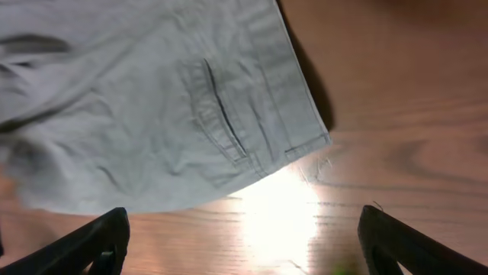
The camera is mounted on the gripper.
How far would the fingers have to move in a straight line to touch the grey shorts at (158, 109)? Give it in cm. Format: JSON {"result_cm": 26.7}
